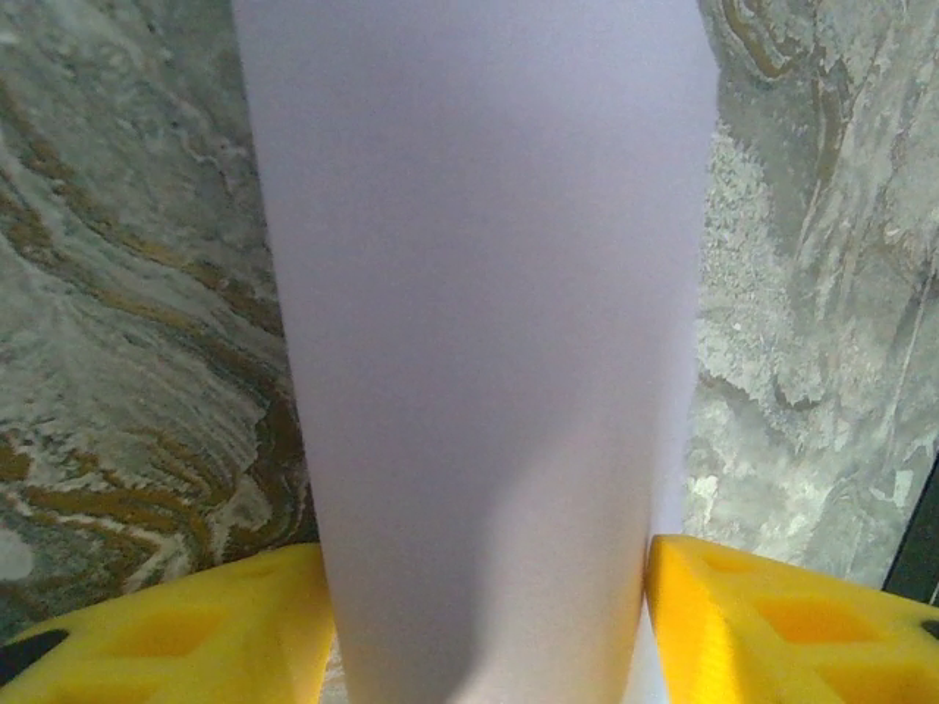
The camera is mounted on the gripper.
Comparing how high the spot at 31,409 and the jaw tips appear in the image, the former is higher.
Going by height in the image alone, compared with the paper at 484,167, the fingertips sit lower.
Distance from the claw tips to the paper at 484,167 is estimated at 2.4 in.
